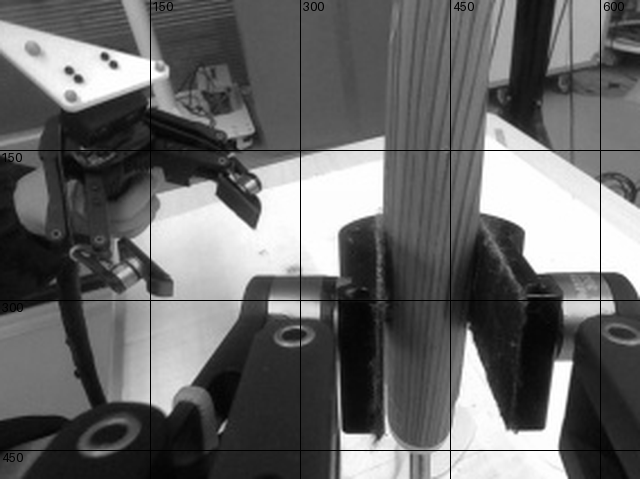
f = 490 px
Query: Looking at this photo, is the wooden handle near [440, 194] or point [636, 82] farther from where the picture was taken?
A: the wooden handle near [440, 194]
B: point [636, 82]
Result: B
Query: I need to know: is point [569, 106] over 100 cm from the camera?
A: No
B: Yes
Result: B
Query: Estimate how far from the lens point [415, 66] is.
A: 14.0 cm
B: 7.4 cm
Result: B
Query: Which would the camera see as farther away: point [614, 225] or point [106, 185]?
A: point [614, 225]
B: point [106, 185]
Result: A
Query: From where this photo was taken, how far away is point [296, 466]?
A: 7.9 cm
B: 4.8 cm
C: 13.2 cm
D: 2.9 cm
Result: B
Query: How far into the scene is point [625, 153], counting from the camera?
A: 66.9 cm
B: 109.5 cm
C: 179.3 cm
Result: C
